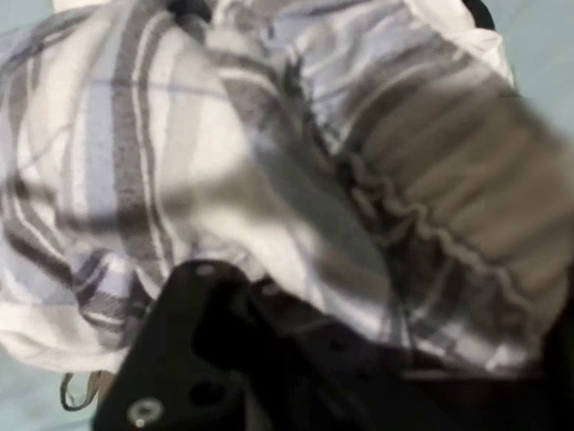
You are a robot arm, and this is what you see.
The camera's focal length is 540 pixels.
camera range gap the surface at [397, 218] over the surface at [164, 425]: 2.4 centimetres
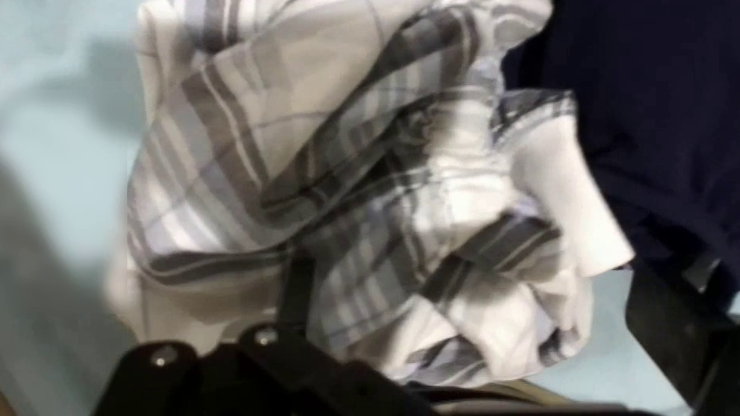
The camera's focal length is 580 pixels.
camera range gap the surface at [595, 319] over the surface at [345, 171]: 13.5 centimetres
